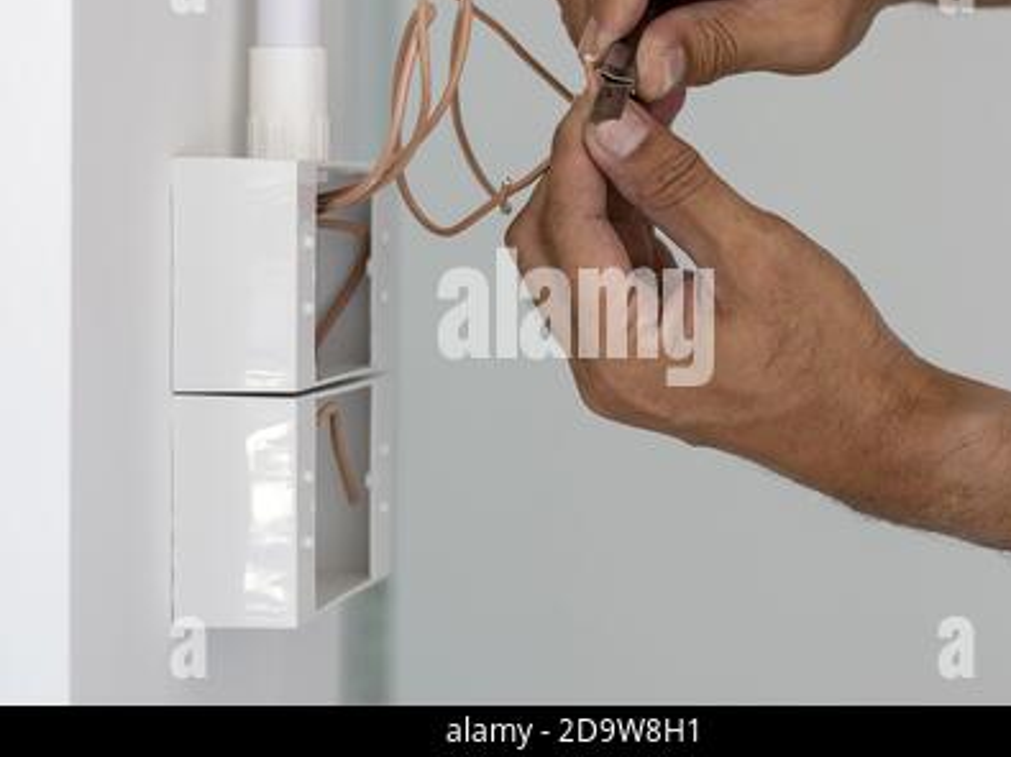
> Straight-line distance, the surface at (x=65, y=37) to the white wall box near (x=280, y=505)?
I'd say 6.9 inches.
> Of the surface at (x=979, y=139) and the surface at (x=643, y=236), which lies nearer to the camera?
The surface at (x=643, y=236) is closest.
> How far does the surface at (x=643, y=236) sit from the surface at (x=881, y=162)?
I get 9.9 inches.
